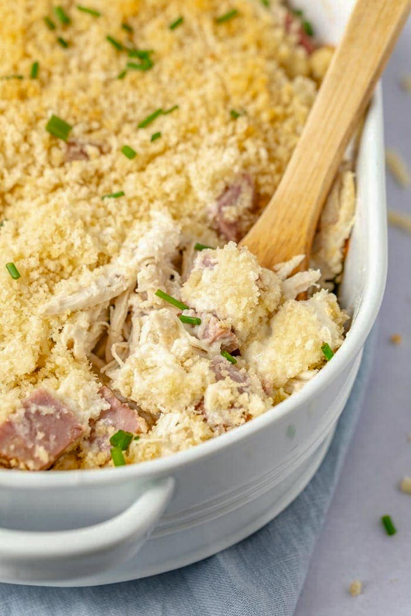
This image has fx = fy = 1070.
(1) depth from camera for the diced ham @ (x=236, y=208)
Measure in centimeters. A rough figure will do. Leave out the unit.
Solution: 34
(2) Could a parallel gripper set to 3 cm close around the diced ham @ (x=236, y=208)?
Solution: Yes
